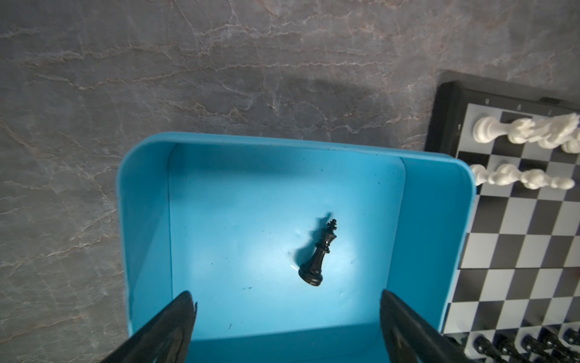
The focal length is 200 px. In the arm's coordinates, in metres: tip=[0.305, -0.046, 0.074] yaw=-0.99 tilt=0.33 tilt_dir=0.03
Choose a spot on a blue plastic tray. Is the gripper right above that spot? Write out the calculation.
Blue plastic tray: at (144, 220)
Going straight down, the gripper lands at: (270, 237)
Offset right in the picture ≈ -0.069 m
Offset up in the picture ≈ 0.032 m
Picture right, in the arm's axes = (cos(yaw), sin(yaw)) = (cos(-0.99), sin(-0.99)) = (0.549, -0.836)
Picture up, in the arm's axes = (-sin(yaw), cos(yaw)) = (0.836, 0.549)
Move = offset right × picture right + offset up × picture up = -0.069 × (0.549, -0.836) + 0.032 × (0.836, 0.549) = (-0.011, 0.075) m
New position = tip + move = (0.305, -0.046) + (-0.011, 0.075) = (0.294, 0.029) m
Distance to move = √((-0.011)² + 0.075²) = 0.076 m
Lined up (within 0.02 m)? 0.076 ≥ 0.02, so no
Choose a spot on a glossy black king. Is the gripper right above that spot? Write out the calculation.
Glossy black king: at (320, 254)
Going straight down, the gripper lands at: (270, 237)
Offset right in the picture ≈ 0.037 m
Offset up in the picture ≈ -0.011 m
Picture right, in the arm's axes = (cos(yaw), sin(yaw)) = (cos(-0.99), sin(-0.99)) = (0.549, -0.836)
Picture up, in the arm's axes = (-sin(yaw), cos(yaw)) = (0.836, 0.549)
Move = offset right × picture right + offset up × picture up = 0.037 × (0.549, -0.836) + (-0.011) × (0.836, 0.549) = (0.011, -0.037) m
New position = tip + move = (0.305, -0.046) + (0.011, -0.037) = (0.316, -0.083) m
Distance to move = √(0.011² + (-0.037)²) = 0.039 m
Lined up (within 0.02 m)? 0.039 ≥ 0.02, so no
